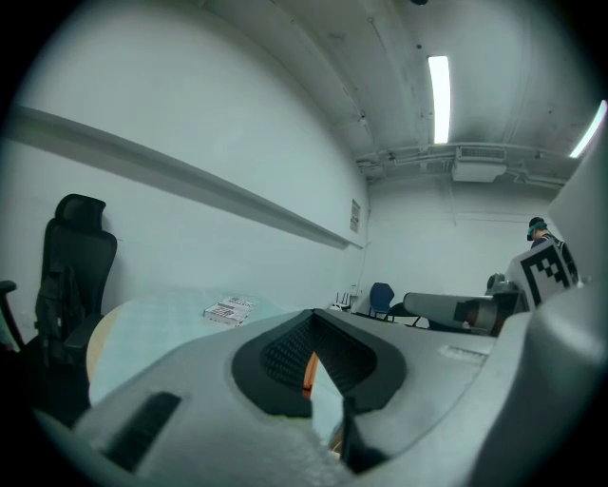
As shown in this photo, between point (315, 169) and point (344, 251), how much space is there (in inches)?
57.71

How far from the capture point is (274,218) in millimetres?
1329

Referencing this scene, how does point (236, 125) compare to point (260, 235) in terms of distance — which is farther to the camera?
point (260, 235)

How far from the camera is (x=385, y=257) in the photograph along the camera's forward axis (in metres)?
2.611

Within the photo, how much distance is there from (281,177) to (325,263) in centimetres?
131.6

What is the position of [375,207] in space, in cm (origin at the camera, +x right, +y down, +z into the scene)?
(153.7, -76.7, 294.3)

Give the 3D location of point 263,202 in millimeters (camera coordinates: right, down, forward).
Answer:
(-351, -334, 1134)

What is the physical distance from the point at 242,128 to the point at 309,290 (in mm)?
1798

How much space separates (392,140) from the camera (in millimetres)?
1850

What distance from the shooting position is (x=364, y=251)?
9.488ft

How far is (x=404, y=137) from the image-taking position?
5.644 ft

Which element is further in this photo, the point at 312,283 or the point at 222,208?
the point at 312,283

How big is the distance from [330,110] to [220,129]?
163.8cm

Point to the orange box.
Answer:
[309,374]

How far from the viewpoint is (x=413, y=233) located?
7.761 ft

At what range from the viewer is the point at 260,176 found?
1.015 metres

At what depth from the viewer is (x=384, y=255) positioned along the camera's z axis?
8.634ft

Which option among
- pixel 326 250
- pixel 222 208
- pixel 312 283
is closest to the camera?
pixel 222 208
